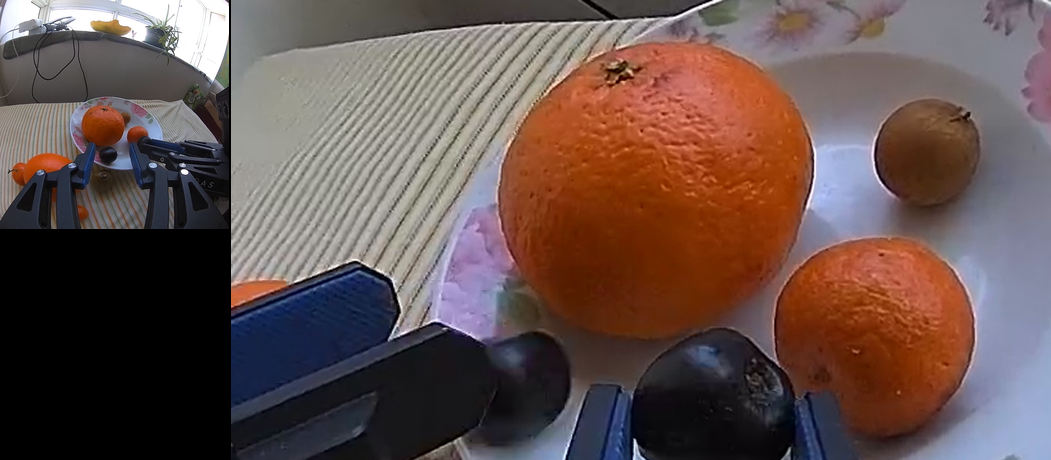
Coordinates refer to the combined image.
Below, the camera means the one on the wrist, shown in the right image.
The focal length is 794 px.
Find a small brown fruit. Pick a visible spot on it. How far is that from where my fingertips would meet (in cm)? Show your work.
Where the fingertips would meet: pixel (708, 431), depth ≈ 12.9 cm
Small brown fruit: pixel (927, 150), depth ≈ 18.1 cm
Forward = object depth − fingertip depth = 18.1 − 12.9 = 5.2 cm
Right of the fingertips ≈ 5.2 cm
Down from the fingertips ≈ -5.1 cm
Straight-line distance = √(forward² + right² + down²) = √(5.2² + 5.2² + (-5.1)²) = 8.9 cm
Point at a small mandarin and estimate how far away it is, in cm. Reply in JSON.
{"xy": [874, 334], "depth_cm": 13.7}
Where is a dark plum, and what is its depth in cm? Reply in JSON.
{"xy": [526, 386], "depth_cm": 15.3}
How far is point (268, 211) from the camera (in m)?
0.325
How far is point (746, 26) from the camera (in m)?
0.235
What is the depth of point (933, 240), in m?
0.184
